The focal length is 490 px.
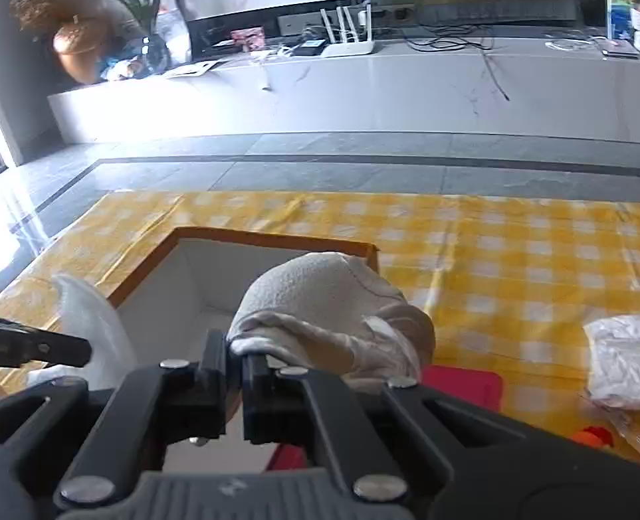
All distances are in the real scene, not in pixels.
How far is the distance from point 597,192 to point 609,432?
120.6 cm

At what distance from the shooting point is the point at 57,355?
0.211 meters

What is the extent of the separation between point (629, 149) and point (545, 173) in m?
0.405

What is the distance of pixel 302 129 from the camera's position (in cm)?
193.5

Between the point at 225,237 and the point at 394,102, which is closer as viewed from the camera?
the point at 225,237

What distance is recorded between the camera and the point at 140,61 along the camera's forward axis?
6.765 ft

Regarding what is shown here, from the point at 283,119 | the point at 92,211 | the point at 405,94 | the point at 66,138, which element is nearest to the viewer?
the point at 92,211

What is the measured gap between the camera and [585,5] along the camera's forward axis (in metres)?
1.511

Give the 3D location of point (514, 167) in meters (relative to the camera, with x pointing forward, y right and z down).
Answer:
(1.504, 0.636, -0.285)

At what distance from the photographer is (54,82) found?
229.7 centimetres

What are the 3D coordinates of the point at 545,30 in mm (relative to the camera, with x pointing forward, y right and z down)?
(1630, 901, -843)

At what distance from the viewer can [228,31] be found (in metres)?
2.024

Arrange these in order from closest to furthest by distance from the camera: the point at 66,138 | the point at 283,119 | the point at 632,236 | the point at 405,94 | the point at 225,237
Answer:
the point at 225,237 < the point at 632,236 < the point at 405,94 < the point at 283,119 < the point at 66,138

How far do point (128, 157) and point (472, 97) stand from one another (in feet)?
4.811

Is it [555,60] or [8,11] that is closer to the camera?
[555,60]

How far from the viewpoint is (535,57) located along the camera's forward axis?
1472 millimetres

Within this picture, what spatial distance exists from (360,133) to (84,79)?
4.577 ft

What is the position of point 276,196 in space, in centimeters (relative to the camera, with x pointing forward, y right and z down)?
(74.6, -6.5, -9.5)

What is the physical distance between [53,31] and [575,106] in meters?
2.383

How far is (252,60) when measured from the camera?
187.4 cm

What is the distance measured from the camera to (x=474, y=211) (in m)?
0.633

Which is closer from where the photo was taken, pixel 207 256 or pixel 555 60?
pixel 207 256

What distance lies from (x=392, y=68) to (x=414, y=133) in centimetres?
25.7
